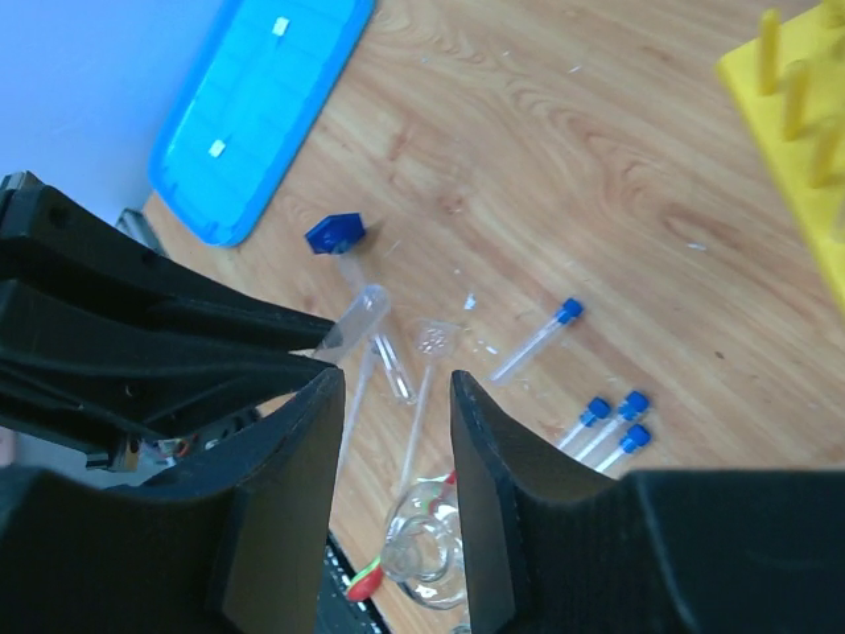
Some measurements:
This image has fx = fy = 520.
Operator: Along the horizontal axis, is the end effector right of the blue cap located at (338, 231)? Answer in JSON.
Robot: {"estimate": true}
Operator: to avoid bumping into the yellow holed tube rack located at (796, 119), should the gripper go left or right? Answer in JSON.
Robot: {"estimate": "left"}
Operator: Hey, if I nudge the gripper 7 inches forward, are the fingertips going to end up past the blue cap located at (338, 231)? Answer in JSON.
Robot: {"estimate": false}
